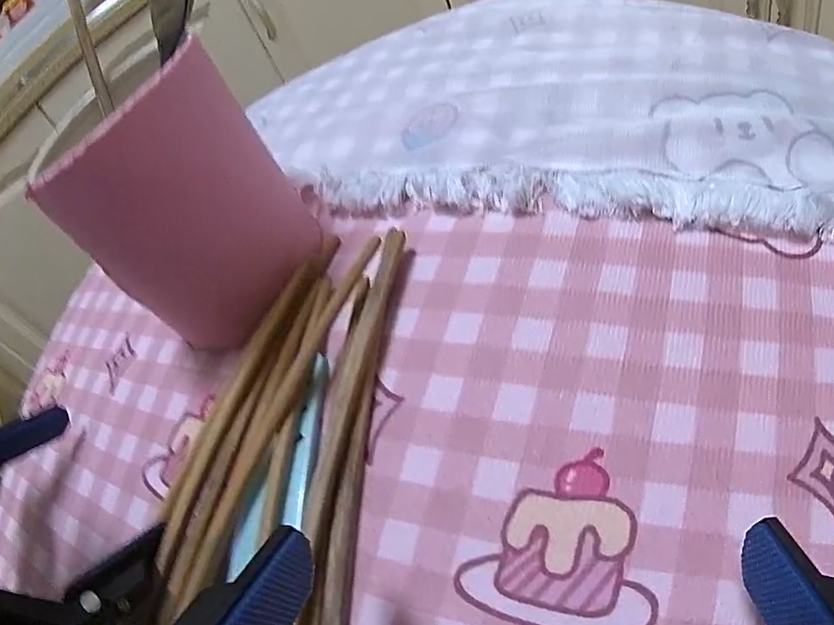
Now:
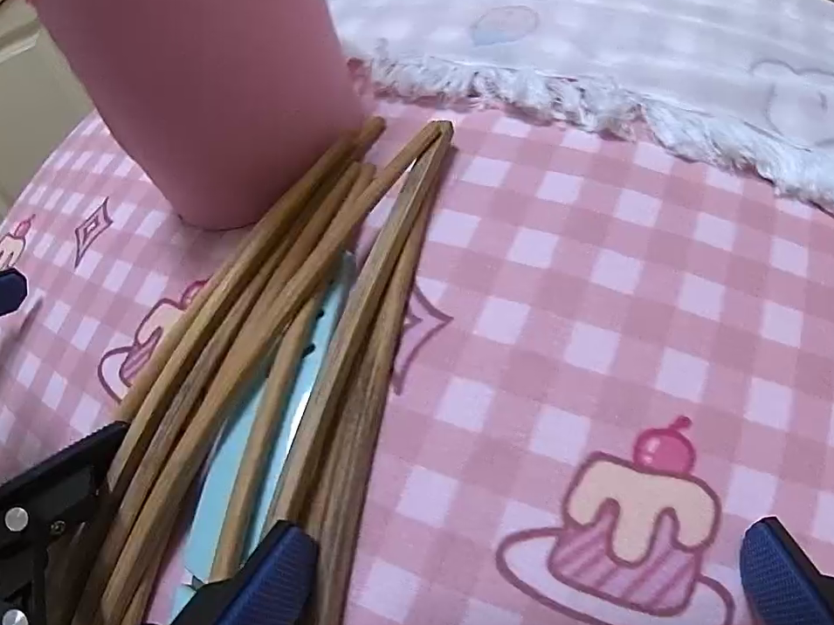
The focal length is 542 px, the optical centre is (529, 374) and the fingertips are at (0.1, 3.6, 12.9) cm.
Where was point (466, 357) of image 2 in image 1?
[418, 427]
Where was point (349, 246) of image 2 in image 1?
[321, 351]
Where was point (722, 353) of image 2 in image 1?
[628, 387]
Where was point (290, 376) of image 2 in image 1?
[287, 462]
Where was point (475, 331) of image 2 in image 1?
[423, 405]
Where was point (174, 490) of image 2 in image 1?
[210, 563]
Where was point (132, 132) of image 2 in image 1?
[135, 283]
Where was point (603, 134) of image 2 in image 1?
[515, 213]
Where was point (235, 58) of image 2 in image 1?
[201, 220]
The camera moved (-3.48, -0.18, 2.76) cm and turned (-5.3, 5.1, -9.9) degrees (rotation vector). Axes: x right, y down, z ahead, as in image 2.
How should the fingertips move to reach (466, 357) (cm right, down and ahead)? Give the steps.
In image 1: (418, 427)
Lens distortion: small
With the camera's turn undone = (418, 427) rotated by (5.3, -5.1, 9.9) degrees = (364, 353)
Disparity in x = 364 − 466 = -102 px
Pixels from centre = 364 − 529 = -165 px
Depth = (focal length × move right − pixels from centre × move ahead) / disparity = (542 × (-3.48) − (-165) × 2.76) / (-102) = (-1886.16 − (-455.4)) / (-102) = -1430.76 / (-102) = 14.0 cm
Right of the camera = (x − centre x) × depth / focal length = (466 − 529) × 14.0 / 542 = -1.6 cm
Down from the camera = (y − centre y) × depth / focal length = (357 − 374) × 14.0 / 542 = -0.4 cm
Offset = (right, down, depth) − fingertips = (-1.6, -0.4, 14.0) − (0.1, 3.6, 12.9) = (-1.7, -4.0, 1.1) cm
Between the fingers? no
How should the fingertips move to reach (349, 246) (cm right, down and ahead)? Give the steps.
In image 1: (321, 351)
Lens distortion: small
With the camera's turn undone = (321, 351) rotated by (5.3, -5.1, 9.9) degrees = (273, 257)
Disparity in x = 273 − 349 = -76 px
Pixels from centre = 273 − 529 = -256 px
Depth = (focal length × move right − pixels from centre × move ahead) / disparity = (542 × (-3.48) − (-256) × 2.76) / (-76) = (-1886.16 − (-706.56)) / (-76) = -1179.6 / (-76) = 15.5 cm
Right of the camera ≈ -5.5 cm
Down from the camera ≈ -3.9 cm
Offset = (right, down, depth) − fingertips = (-5.5, -3.9, 15.5) − (0.1, 3.6, 12.9) = (-5.6, -7.5, 2.6) cm
Between the fingers? no
